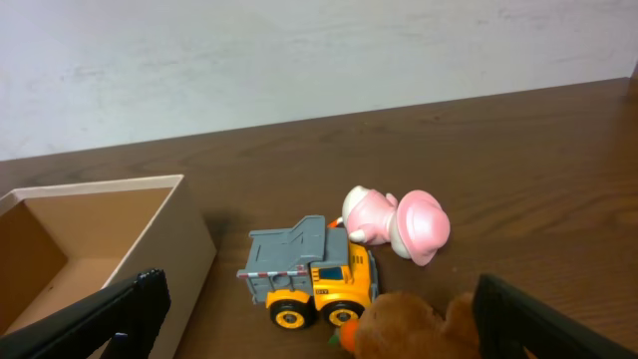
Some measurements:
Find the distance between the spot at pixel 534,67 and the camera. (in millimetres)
564 mm
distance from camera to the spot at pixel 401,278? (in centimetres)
28.7 cm
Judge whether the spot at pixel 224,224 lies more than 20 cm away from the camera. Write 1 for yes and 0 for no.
1
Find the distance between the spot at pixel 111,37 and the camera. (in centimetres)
53.4 cm
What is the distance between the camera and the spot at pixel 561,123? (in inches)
18.6 in
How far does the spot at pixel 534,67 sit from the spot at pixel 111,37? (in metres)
0.728 m
